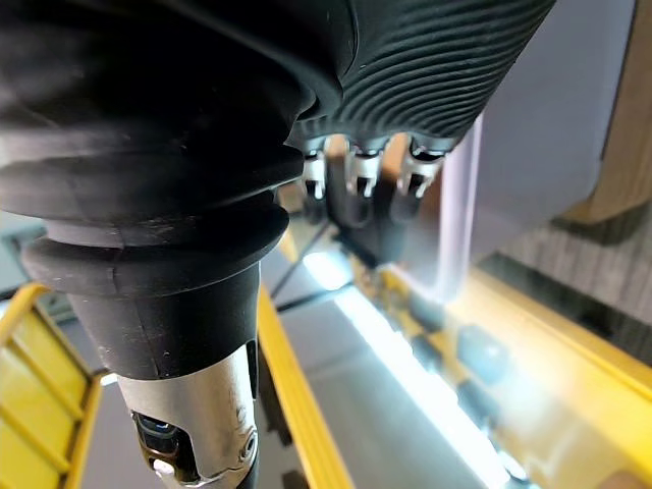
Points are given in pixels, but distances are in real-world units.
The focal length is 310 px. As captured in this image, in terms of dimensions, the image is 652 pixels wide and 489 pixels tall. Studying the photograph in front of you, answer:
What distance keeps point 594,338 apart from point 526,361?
12.7 centimetres

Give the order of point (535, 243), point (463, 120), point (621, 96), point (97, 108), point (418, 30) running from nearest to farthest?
1. point (97, 108)
2. point (418, 30)
3. point (463, 120)
4. point (621, 96)
5. point (535, 243)

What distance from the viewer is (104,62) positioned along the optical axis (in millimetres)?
39

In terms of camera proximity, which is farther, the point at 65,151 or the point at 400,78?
the point at 400,78

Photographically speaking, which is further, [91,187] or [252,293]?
[252,293]

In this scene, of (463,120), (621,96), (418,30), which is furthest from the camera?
(621,96)

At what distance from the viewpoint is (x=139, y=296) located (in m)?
0.054

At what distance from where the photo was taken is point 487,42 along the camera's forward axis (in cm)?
7.5

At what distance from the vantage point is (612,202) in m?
0.541

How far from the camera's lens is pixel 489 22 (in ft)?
0.226

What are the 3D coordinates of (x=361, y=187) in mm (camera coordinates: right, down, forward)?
(23, -37, 166)

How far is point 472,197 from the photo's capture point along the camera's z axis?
36.9 centimetres

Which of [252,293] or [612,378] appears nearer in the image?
[252,293]

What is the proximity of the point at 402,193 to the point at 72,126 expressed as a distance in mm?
157

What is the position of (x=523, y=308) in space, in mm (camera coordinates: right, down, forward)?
(437, 108, 657)

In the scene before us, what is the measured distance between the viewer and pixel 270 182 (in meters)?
0.061

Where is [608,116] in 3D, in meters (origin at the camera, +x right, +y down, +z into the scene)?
(0.426, -0.206, 0.444)

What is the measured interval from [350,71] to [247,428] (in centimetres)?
9.3

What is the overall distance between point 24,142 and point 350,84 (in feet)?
0.218

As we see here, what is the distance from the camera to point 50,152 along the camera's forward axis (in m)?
0.045

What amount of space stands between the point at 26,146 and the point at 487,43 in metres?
0.097

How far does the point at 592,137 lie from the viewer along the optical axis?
0.449 metres

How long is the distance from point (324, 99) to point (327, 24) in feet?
0.066
